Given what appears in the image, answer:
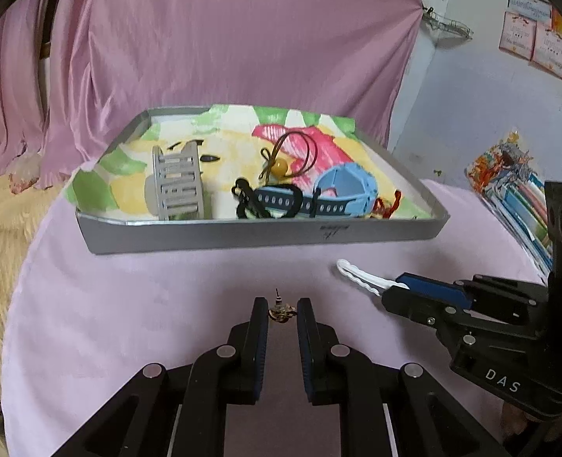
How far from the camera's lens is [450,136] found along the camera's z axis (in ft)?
3.140

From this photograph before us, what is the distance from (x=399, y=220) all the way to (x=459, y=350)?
12.9 centimetres

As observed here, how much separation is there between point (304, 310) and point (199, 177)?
103 millimetres

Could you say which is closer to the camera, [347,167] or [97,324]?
[97,324]

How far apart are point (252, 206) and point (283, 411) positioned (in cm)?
14.7

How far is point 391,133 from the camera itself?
1.266 m

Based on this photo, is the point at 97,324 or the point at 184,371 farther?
the point at 97,324

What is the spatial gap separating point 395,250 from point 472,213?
0.299 m

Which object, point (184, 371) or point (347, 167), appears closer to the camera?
point (184, 371)

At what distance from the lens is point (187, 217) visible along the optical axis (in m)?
0.146

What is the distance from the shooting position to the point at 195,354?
0.360ft

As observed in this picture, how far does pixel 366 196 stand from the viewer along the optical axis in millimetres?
200

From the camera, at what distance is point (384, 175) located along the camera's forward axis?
1.071 ft

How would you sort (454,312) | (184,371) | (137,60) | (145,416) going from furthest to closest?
(137,60)
(454,312)
(184,371)
(145,416)

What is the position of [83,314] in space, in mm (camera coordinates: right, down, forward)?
(-121, 50, 103)

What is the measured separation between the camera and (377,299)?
16.4 centimetres

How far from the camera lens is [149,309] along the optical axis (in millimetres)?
121

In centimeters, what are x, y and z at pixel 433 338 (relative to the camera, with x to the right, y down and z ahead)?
(12.0, 8.4, 14.6)

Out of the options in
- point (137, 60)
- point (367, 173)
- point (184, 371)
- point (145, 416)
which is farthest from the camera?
point (137, 60)

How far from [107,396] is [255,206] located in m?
0.168

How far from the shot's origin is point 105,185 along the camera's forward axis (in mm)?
161

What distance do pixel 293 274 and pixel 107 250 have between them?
0.134 metres

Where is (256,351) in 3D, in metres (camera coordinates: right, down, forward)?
(-0.009, 0.043, 0.077)
